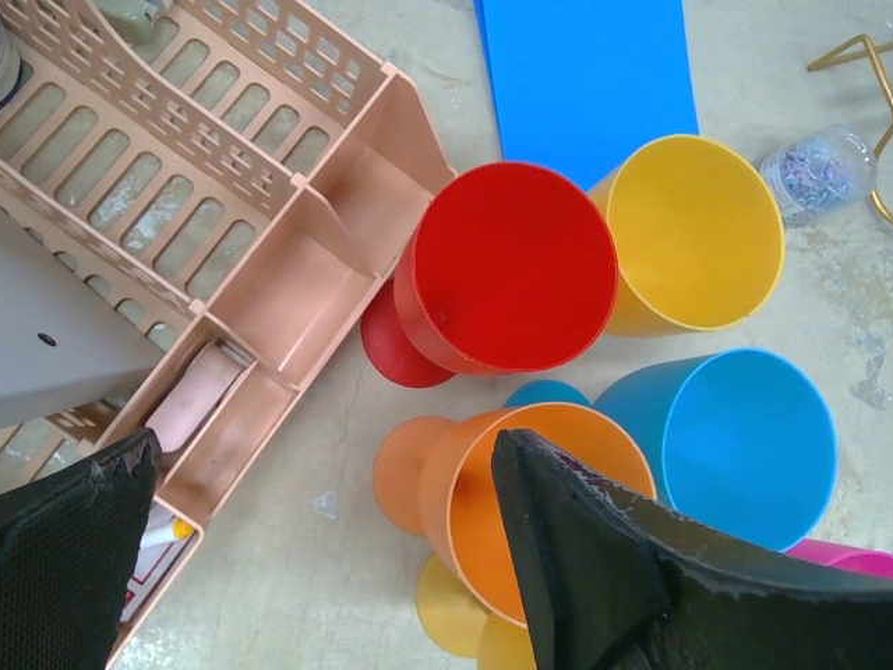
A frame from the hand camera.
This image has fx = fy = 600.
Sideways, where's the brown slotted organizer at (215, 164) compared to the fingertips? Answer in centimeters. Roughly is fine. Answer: 8 to the left
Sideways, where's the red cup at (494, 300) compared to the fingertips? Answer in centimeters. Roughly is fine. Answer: 7 to the right
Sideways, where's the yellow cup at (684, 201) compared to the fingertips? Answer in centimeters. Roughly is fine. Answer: 16 to the right
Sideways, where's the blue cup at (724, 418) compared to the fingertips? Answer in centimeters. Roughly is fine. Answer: 18 to the right
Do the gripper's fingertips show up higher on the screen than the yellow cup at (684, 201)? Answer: no
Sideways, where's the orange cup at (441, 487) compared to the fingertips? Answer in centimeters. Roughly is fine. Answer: 3 to the right
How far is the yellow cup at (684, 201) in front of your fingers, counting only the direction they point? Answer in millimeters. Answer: 158
